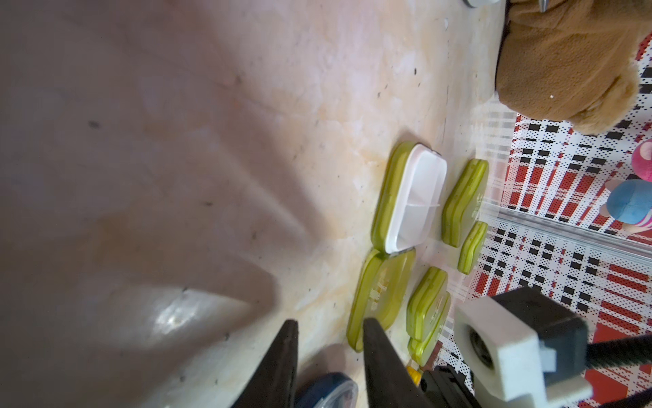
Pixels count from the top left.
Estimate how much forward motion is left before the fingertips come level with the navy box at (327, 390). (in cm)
Counting only the direction the gripper points, the navy box at (327, 390) is ahead of the jaw tips by 1.3 cm.
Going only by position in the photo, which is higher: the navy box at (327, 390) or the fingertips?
The fingertips are higher in the photo.
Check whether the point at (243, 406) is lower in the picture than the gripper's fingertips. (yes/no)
Yes.
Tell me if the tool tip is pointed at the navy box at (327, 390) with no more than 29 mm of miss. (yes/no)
no
